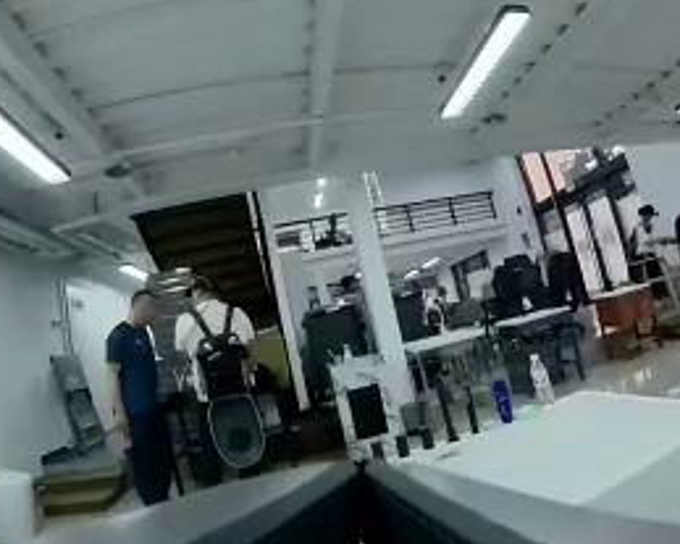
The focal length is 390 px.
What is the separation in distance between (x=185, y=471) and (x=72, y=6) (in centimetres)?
323.8

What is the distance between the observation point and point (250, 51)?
7.156 ft

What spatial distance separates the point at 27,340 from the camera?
3327mm

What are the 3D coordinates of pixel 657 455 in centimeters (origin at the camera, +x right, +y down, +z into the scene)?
(80.3, 47.1, 78.7)

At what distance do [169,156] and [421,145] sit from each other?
7.805 feet

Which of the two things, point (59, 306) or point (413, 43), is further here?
point (59, 306)

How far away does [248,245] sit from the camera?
428.2cm

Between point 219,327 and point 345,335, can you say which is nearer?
point 219,327

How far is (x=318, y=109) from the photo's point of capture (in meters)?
2.71

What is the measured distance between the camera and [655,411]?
1.05 metres

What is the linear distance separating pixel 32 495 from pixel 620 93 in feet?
20.23

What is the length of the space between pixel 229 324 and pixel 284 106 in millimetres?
1670

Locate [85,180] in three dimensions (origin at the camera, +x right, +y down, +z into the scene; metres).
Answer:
(-2.247, -0.805, 3.101)

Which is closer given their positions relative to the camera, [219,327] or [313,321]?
[219,327]

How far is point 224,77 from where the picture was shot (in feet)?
7.78

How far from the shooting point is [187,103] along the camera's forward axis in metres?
2.53

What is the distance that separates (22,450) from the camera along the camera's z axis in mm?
2836
